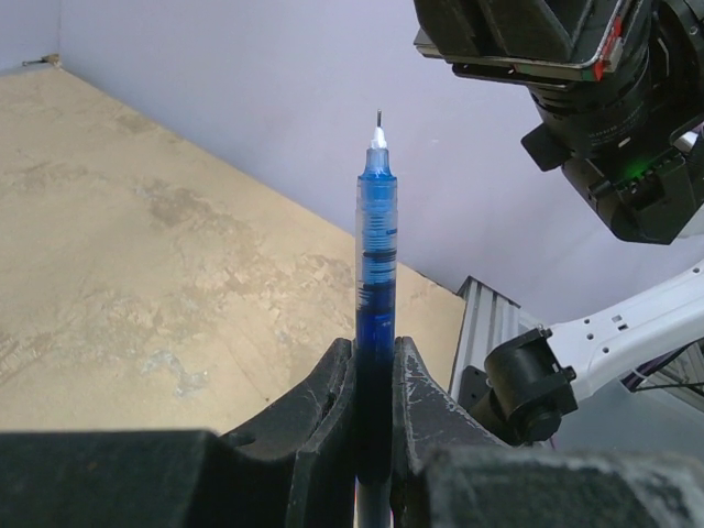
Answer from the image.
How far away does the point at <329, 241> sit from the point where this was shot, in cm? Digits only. 70
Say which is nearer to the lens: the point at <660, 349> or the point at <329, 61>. point at <660, 349>
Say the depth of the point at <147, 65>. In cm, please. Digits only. 74
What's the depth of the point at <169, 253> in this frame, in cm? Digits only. 56
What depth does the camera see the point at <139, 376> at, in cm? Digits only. 43
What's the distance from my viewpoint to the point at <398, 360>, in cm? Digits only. 12
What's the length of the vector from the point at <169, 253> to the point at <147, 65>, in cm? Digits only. 35
